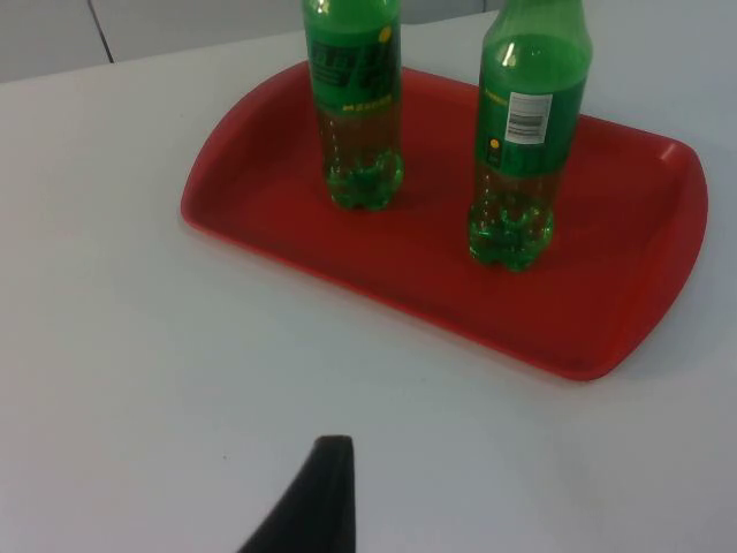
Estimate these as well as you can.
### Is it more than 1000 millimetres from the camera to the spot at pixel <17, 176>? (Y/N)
N

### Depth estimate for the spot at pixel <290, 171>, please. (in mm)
~590 millimetres

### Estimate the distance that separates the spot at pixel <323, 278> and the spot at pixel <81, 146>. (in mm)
~276 millimetres

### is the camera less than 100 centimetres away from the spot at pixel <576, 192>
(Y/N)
Y

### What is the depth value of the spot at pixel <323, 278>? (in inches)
~19.9 inches

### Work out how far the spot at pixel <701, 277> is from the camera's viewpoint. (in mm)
~505 millimetres

